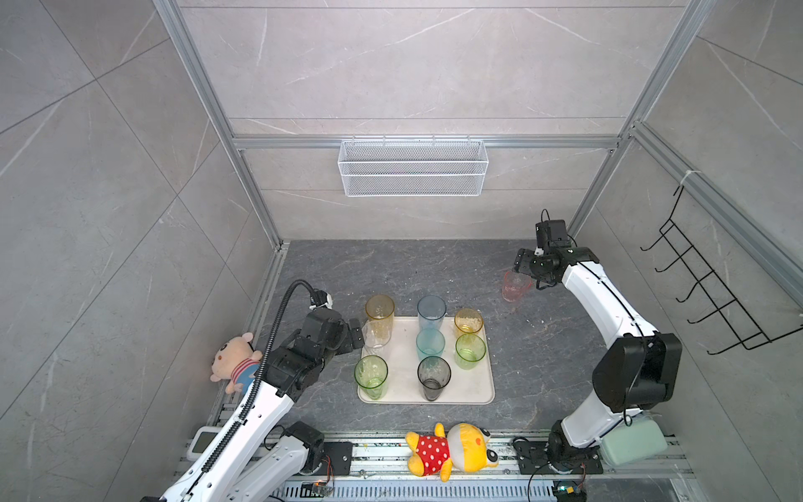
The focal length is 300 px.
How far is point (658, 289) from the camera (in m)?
0.853
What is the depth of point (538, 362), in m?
0.919
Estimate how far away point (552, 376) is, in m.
0.889
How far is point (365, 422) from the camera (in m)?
0.809
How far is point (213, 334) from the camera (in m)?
0.886
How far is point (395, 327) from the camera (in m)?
0.984
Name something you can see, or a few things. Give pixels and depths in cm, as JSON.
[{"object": "short green plastic cup", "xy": [469, 348], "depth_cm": 91.9}, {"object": "dark grey plastic cup", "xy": [434, 373], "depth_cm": 71.9}, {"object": "tall amber plastic cup", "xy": [377, 305], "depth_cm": 87.4}, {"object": "tall green plastic cup", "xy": [371, 377], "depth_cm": 85.1}, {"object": "short amber plastic cup", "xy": [467, 321], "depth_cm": 97.1}, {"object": "blue plastic cup", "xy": [432, 307], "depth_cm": 90.3}]
